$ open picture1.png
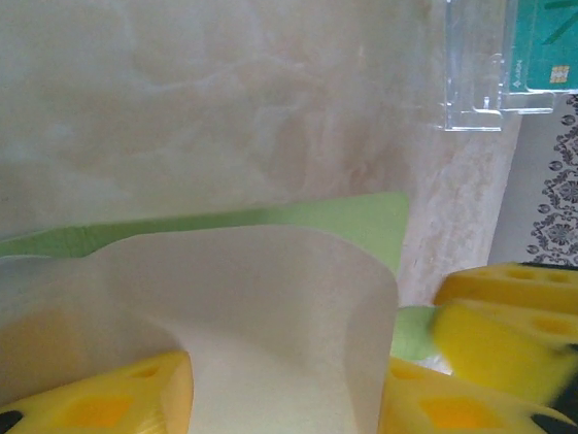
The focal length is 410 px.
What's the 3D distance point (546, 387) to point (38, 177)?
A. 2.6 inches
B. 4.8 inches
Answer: B
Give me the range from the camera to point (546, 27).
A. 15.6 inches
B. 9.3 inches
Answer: B
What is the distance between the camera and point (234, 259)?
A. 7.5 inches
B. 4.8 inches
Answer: B
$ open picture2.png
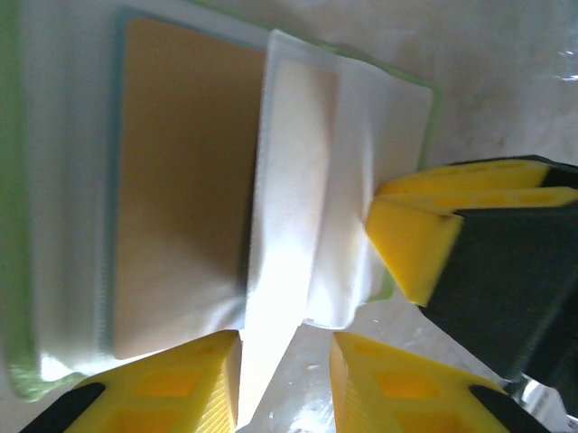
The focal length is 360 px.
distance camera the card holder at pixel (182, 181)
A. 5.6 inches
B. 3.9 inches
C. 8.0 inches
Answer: B
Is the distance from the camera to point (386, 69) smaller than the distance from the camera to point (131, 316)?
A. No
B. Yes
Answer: A
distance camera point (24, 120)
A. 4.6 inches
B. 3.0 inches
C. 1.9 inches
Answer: B
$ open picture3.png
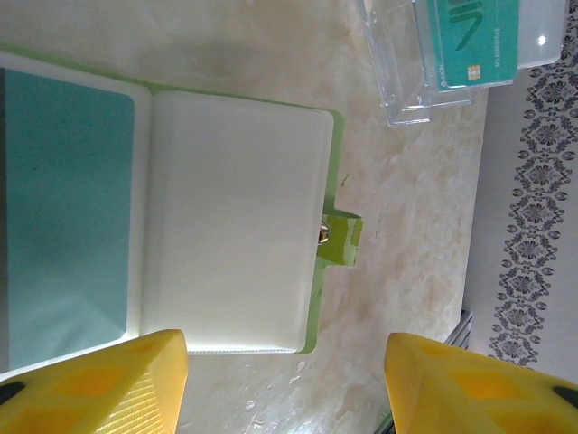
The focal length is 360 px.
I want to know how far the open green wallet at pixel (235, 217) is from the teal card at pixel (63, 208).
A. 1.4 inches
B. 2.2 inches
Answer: B
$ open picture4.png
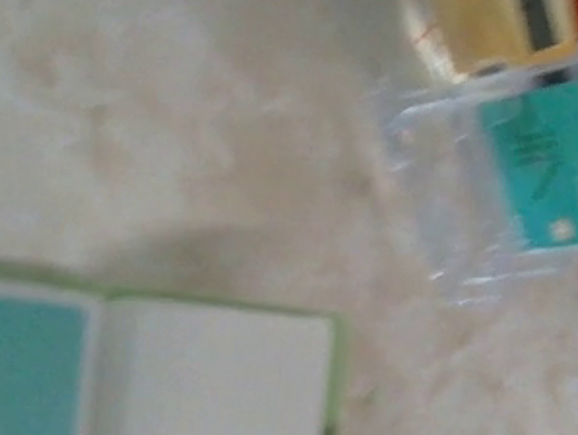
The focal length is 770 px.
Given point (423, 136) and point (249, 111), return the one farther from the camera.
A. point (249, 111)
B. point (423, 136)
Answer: B
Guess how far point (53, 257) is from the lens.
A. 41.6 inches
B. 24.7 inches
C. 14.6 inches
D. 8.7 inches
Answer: D
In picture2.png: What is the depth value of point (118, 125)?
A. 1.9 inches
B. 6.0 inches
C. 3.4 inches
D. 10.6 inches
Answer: C
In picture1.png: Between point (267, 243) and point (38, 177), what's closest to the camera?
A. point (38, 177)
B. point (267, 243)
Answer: A
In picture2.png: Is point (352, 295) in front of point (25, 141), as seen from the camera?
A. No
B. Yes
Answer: A
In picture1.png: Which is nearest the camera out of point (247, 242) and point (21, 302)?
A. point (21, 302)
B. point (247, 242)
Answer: A
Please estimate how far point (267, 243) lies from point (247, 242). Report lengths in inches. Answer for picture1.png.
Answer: 0.4 inches
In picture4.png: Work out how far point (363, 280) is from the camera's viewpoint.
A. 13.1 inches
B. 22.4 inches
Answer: A
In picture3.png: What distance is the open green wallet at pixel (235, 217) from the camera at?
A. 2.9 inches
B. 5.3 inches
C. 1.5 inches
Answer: B
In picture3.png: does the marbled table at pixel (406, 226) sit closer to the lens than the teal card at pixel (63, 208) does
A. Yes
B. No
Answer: B
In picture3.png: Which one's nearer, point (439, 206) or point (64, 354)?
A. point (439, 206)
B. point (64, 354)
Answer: B
